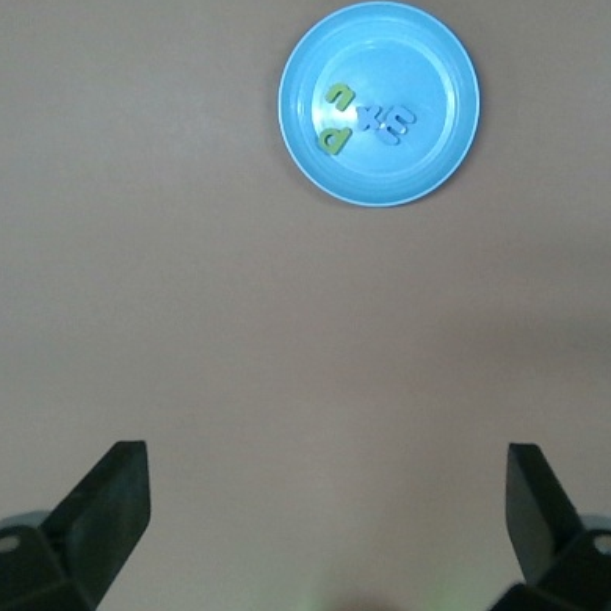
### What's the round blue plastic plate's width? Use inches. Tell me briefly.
7.8 in, roughly.

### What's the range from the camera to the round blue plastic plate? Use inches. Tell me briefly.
Its depth is about 24.3 in.

